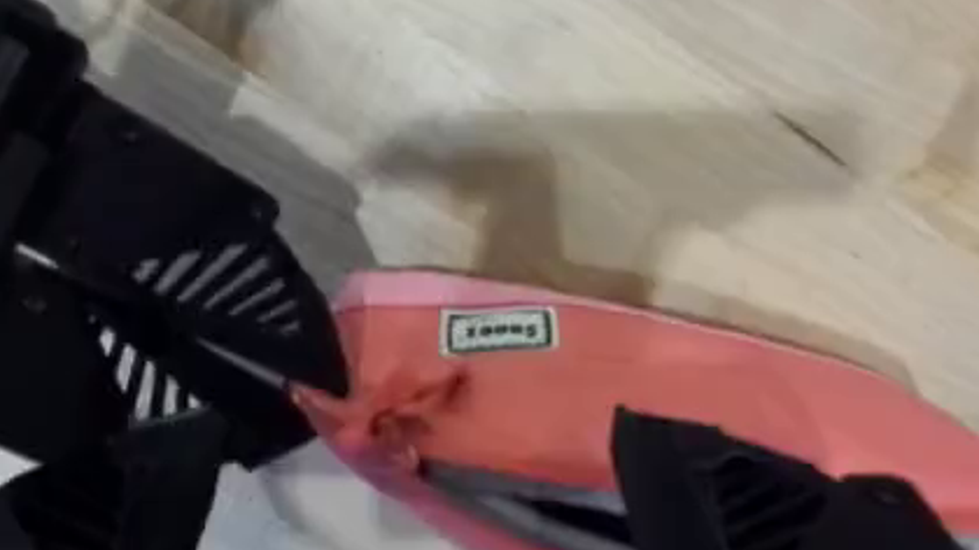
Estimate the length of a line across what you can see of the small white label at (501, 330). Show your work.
Real span ≈ 3.6 cm
Opposite edges: (440, 333), (555, 328)
Span in pixels = √((555 − 440)² + (333 − 328)²) = 115 px
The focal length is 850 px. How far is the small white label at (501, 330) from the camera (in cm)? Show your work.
Distance = focal length × real span / span in pixels = 850 × 3.6 / 115 = 26.6 cm
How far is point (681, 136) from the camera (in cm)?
30.0
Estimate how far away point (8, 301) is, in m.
0.20
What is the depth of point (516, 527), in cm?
24.0
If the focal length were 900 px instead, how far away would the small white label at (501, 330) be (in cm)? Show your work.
Distance = focal length × real span / span in pixels = 900 × 3.6 / 115 = 28.2 cm
